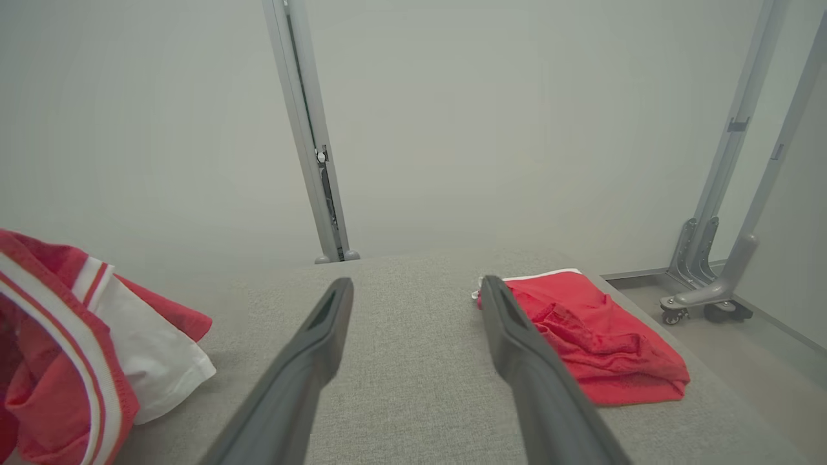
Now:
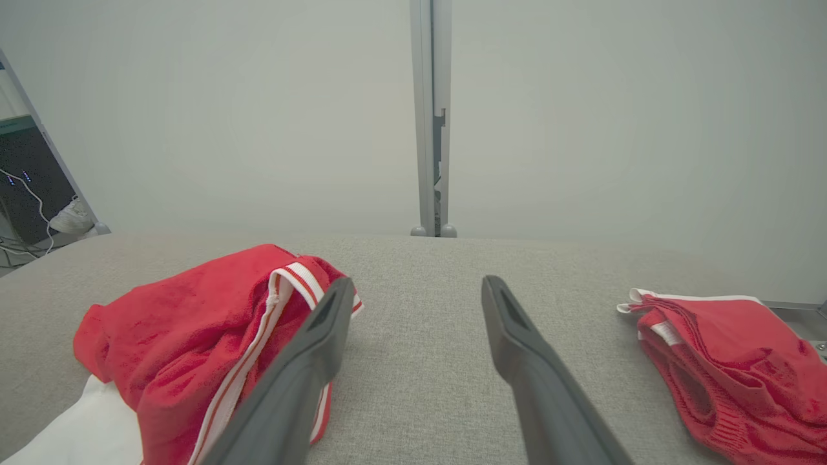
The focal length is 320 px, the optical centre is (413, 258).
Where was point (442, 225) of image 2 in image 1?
[345, 252]
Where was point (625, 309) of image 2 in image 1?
[476, 295]
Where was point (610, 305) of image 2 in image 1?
[468, 295]
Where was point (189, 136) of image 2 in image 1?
[56, 197]
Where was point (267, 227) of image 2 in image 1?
[160, 281]
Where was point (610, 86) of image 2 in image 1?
[463, 115]
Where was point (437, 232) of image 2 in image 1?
[340, 259]
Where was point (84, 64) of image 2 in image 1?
out of view
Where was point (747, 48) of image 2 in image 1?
[560, 75]
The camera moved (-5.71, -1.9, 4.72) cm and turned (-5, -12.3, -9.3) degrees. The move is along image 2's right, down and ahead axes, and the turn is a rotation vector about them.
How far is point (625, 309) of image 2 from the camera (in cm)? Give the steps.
In image 1: (476, 295)
Lens distortion: small
With the camera's turn undone = (476, 295) rotated by (5, 12.3, 9.3) degrees = (545, 284)
Shift in x = 545 − 625 = -80 px
Pixels from centre = 545 − 413 = 132 px
Depth = (focal length × move right − pixels from centre × move ahead) / shift = (320 × (-5.71) − 132 × 4.72) / (-80) = (-1827.2 − 623.04) / (-80) = -2450.24 / (-80) = 30.6 cm
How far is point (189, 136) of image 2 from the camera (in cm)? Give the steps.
In image 1: (56, 197)
Lens distortion: too large to triangulate
Depth ≈ 74.0 cm
